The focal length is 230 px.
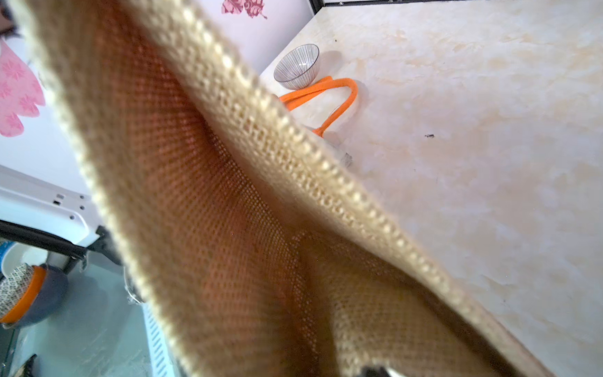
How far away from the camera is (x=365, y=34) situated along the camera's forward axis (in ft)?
1.84

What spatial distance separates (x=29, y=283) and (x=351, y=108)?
83.5 centimetres

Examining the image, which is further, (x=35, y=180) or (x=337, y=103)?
(x=337, y=103)

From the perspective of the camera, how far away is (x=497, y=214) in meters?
0.28

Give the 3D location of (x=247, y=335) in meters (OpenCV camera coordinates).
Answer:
(-0.015, 0.038, 0.065)

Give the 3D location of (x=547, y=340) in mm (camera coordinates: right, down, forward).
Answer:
(214, 123, 217)

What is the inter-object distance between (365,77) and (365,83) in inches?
0.75

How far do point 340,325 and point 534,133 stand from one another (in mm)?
373

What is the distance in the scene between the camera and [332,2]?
72.4 centimetres

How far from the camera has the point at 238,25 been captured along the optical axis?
65.5 cm

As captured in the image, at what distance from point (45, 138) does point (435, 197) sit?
81.4 cm

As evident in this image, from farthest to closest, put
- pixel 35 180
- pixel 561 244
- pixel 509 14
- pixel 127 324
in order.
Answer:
pixel 127 324
pixel 509 14
pixel 35 180
pixel 561 244

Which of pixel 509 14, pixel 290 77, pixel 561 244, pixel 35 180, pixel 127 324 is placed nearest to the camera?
pixel 561 244

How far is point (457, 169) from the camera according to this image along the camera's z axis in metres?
0.32

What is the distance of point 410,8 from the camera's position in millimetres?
528

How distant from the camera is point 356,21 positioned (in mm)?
607

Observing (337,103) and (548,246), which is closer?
(548,246)

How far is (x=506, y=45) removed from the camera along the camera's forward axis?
37.4cm

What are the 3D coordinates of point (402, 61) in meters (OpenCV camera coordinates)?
(0.199, -0.234, 0.458)

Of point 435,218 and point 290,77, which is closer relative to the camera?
point 435,218

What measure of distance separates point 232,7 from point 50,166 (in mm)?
602

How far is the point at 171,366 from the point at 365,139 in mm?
465

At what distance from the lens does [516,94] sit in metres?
0.33
